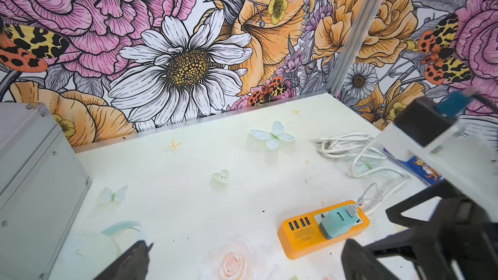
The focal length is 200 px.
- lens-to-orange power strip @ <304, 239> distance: 313 millimeters
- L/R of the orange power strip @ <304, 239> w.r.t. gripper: right
